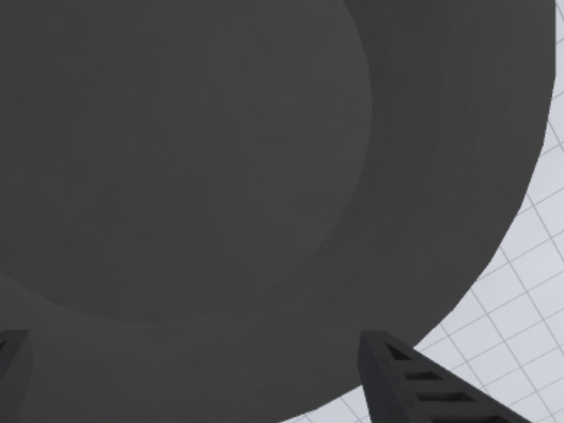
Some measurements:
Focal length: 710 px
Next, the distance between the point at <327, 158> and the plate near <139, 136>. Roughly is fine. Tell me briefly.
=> Just about 7 cm.
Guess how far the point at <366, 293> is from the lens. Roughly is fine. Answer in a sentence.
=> I'd estimate 27 cm.
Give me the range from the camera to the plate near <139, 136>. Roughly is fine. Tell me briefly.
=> 24 cm, roughly.
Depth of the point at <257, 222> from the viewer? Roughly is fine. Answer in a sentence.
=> The camera is 26 cm from the point at <257, 222>.
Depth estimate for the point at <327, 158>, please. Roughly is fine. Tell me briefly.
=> Roughly 25 cm.
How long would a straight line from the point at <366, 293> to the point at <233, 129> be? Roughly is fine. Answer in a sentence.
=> I'd say 8 cm.
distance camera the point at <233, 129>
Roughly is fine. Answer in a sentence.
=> I'd say 24 cm.
